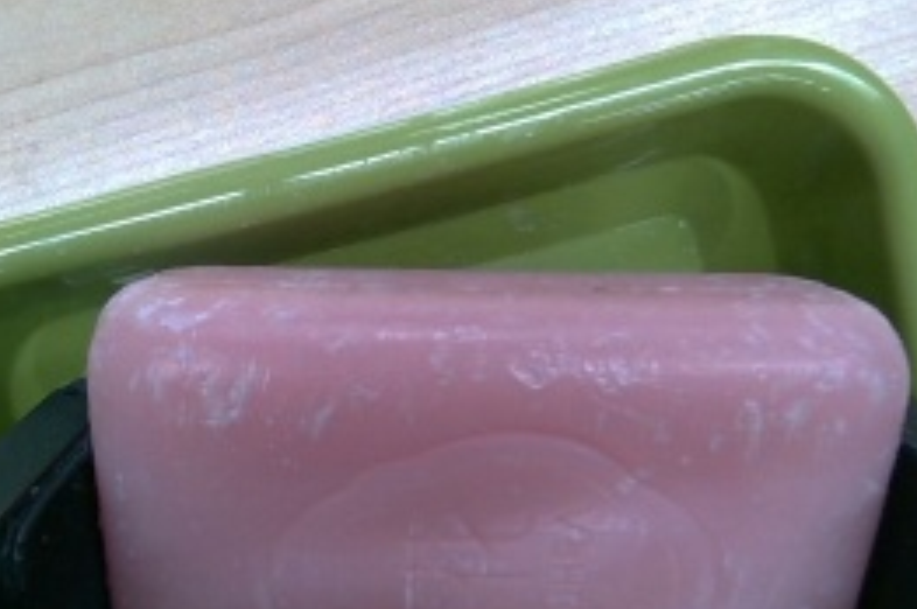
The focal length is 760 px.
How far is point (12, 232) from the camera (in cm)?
8.6
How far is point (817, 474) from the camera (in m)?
0.070
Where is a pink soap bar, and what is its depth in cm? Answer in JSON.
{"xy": [495, 491], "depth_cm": 7.0}
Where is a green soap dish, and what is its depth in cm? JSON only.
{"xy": [726, 155], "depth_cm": 10.1}
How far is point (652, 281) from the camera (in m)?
0.074
